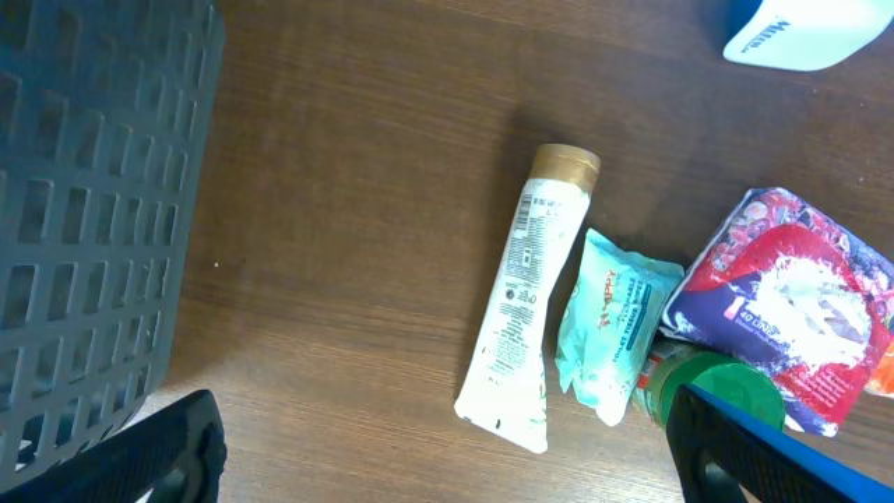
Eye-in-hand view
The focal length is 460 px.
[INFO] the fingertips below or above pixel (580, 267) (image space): below
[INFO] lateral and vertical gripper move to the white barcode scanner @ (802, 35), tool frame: right: 25 cm; up: 7 cm
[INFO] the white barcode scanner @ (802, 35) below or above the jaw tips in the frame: above
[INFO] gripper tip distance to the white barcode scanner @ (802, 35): 39 cm
